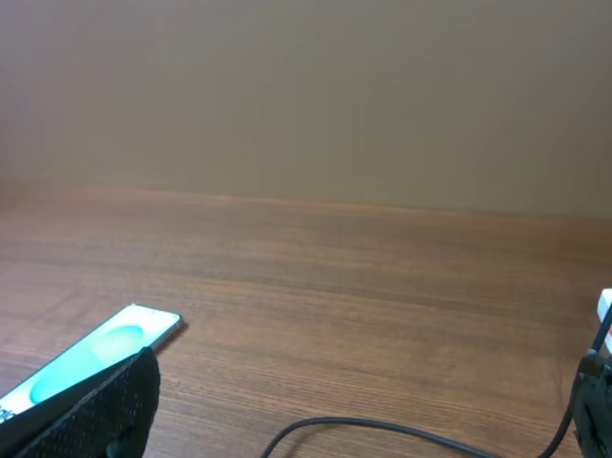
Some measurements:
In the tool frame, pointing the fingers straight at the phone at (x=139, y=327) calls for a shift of 0.20 m to the left and 0.18 m down.
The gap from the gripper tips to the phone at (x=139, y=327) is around 0.36 m.
